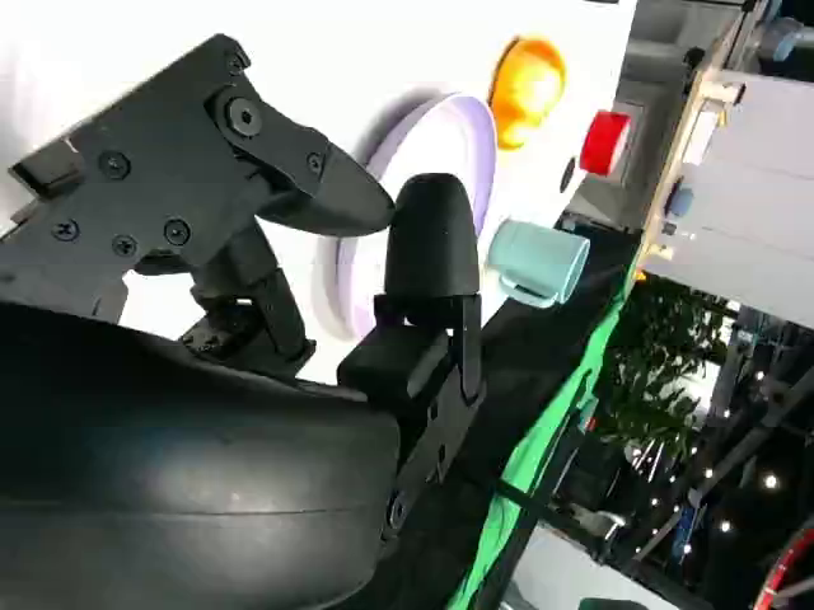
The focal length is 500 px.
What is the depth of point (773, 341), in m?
3.951
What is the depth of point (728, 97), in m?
1.635
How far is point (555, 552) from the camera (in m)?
1.611
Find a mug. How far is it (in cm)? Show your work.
Pixel: (542, 261)
Opposite edges: (487, 253), (578, 277)
Apparent size = √((578 - 487)² + (277 - 253)²) = 94 px
True size ≈ 10.7 cm
Depth = focal length · true size / apparent size = 500 · 10.7 / 94 = 56.9 cm
